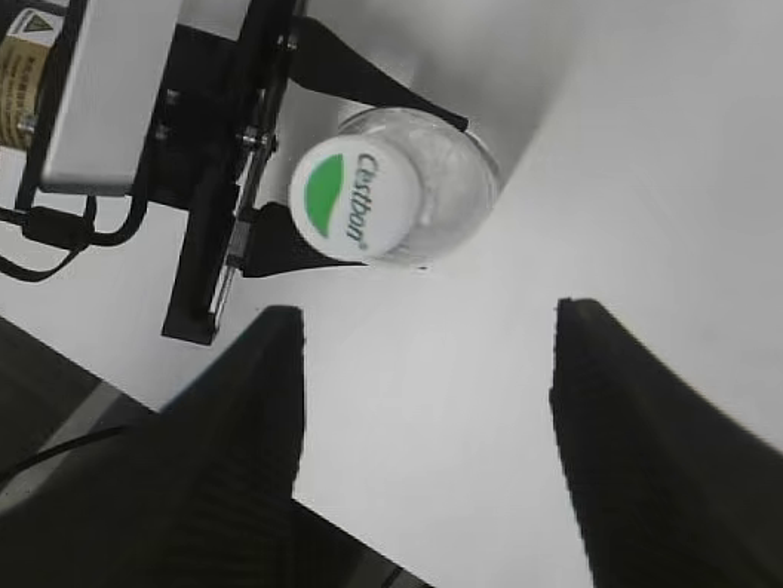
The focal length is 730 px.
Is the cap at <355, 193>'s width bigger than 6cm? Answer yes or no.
No.
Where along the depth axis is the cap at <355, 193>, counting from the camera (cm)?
Roughly 18.1cm from the viewpoint.
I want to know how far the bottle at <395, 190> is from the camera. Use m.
Estimated at 0.183m.
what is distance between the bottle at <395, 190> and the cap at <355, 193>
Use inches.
Estimated: 0.4in.
